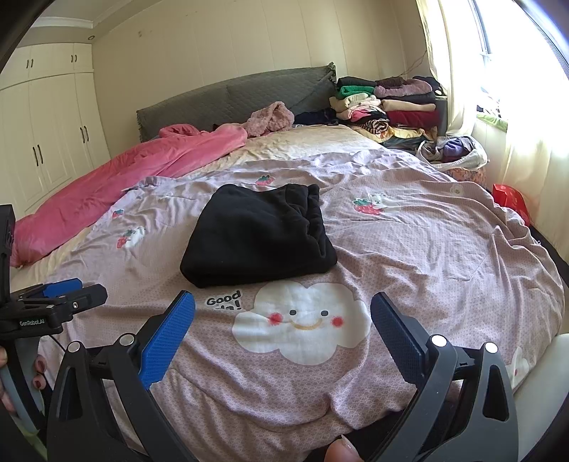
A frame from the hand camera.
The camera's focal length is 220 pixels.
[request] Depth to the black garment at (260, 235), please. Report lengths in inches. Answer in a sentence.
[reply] From where the picture was taken, the black garment at (260, 235) is about 11in away.
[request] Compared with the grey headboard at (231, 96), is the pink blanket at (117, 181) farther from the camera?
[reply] No
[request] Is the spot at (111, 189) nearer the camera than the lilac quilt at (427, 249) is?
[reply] No
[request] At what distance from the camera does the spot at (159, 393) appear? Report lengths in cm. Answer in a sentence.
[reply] The spot at (159, 393) lies at roughly 15cm from the camera.
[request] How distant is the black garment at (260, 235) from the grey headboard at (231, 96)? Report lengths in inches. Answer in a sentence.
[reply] The real-world distance between the grey headboard at (231, 96) and the black garment at (260, 235) is approximately 83in.
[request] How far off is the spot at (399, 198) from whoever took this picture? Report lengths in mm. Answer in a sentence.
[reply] The spot at (399, 198) has a depth from the camera of 406mm.
